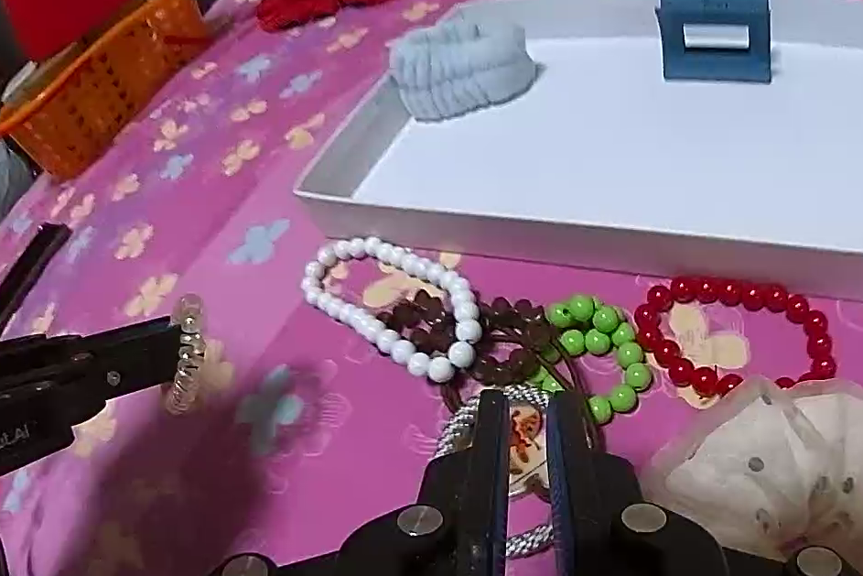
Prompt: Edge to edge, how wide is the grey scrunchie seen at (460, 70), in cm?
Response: 8.4cm

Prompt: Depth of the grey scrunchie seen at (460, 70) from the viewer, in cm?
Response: 31.8cm

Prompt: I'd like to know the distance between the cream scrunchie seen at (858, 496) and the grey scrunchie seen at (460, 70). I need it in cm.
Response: 29.2cm

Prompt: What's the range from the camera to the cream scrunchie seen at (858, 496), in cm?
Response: 12.3cm

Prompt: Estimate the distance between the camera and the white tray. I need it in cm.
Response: 21.2cm

